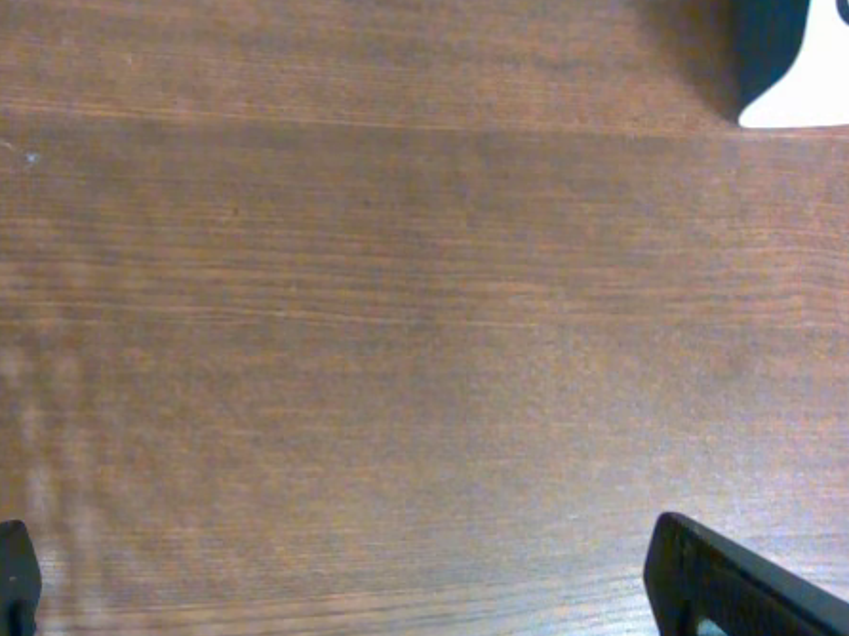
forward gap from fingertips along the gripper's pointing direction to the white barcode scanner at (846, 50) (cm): 25
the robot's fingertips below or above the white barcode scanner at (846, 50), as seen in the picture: below
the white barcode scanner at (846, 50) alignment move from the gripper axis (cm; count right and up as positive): [+23, +7]
